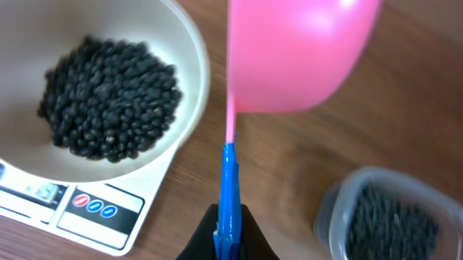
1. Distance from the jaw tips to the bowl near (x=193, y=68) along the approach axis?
14.0 cm more.
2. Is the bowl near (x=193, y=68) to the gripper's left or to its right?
It's left for the bowl near (x=193, y=68).
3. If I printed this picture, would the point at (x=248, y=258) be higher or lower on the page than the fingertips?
In the picture, the point at (x=248, y=258) appears lower than the fingertips.
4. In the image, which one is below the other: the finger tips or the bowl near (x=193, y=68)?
The finger tips appear below the bowl near (x=193, y=68) in the image.
